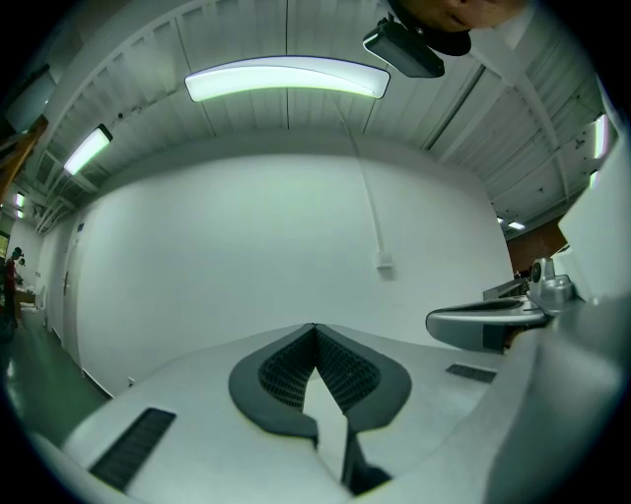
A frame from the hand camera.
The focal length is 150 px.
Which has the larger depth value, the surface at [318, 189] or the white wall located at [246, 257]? The surface at [318, 189] is the farther one.
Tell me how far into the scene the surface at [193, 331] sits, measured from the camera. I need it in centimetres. I'd estimate 60.3 centimetres.
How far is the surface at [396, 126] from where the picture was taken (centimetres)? About 112.5 centimetres from the camera.
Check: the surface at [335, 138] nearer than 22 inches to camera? No.
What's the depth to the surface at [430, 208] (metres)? About 0.999 metres from the camera.
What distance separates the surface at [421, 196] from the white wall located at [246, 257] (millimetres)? Close to 1348 millimetres.
